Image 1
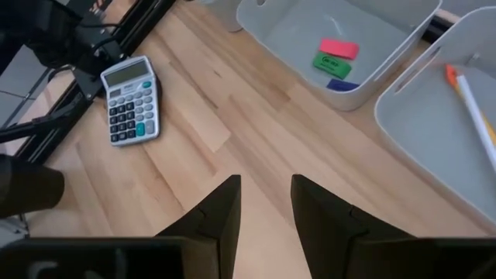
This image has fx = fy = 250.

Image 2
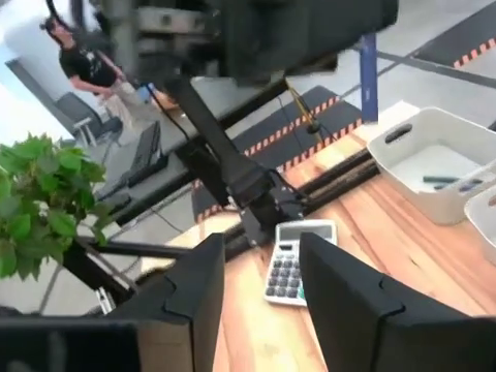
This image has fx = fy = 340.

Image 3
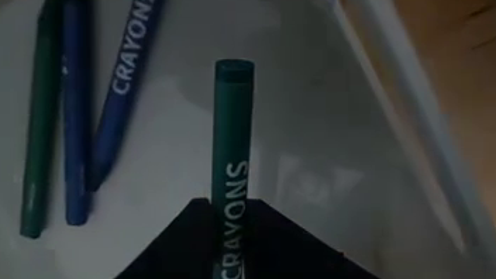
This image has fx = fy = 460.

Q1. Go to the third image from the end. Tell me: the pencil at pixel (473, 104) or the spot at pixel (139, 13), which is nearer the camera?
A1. The pencil at pixel (473, 104) is the nearer one.

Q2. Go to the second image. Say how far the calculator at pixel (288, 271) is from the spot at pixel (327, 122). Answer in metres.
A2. approx 2.234 m

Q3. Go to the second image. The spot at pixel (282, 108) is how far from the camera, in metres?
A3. It's roughly 3.092 m from the lens.

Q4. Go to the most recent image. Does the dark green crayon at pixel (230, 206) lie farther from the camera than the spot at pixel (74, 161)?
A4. No

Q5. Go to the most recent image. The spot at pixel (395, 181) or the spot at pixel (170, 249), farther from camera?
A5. The spot at pixel (395, 181) is farther.

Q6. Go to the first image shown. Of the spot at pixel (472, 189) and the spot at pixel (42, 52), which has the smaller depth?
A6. the spot at pixel (472, 189)

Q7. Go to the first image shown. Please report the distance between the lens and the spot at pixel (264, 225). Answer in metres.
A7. It's roughly 0.328 m from the lens.

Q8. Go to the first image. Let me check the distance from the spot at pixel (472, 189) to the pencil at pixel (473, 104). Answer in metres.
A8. roughly 0.086 m

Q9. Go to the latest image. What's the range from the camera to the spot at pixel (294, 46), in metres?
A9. 0.131 m, roughly.

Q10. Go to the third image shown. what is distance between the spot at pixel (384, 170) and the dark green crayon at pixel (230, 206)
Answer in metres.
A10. roughly 0.060 m

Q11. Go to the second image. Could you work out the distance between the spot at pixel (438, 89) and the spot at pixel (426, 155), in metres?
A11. It's about 1.948 m.

